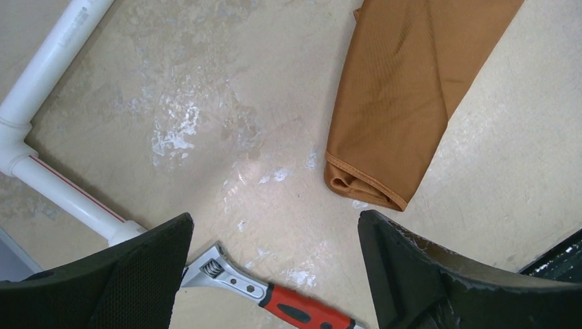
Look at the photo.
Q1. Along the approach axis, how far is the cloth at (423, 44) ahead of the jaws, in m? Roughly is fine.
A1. approximately 0.19 m

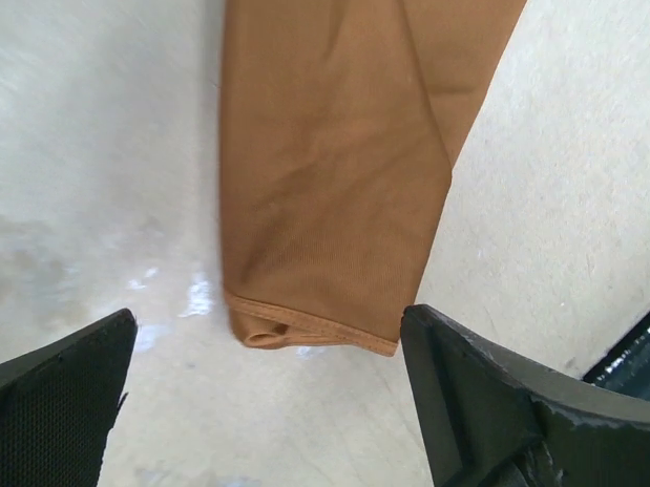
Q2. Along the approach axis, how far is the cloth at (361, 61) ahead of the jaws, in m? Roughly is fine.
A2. approximately 0.10 m

